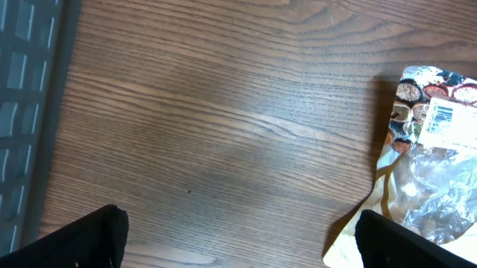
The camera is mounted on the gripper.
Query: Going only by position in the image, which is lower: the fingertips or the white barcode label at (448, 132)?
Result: the fingertips
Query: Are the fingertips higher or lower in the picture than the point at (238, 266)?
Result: higher
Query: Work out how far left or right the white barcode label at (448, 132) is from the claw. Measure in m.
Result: right by 0.182 m
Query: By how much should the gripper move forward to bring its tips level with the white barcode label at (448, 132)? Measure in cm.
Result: roughly 11.8 cm
